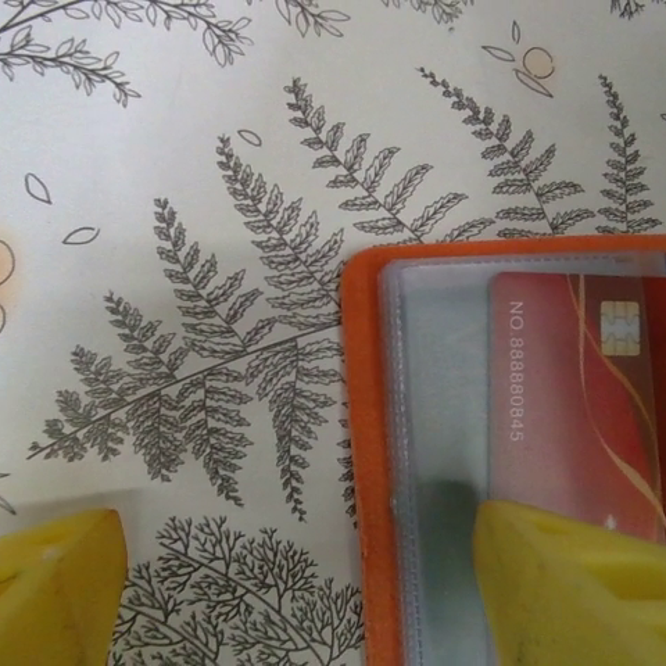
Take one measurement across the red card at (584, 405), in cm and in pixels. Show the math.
Physical size: about 3.3 cm
Edge pixels: (493, 405), (653, 406)
Size in pixels = sqrt((653 - 493)^2 + (406 - 405)^2) = 160 px
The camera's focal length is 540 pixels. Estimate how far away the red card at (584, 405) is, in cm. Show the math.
Depth = focal length * physical size / size in pixels = 540 * 3.3 / 160 = 11.1 cm
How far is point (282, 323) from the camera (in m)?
0.109
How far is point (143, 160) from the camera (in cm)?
10.7
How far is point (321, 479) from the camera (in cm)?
10.8
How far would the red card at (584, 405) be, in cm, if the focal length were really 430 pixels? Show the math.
Depth = focal length * physical size / size in pixels = 430 * 3.3 / 160 = 8.9 cm
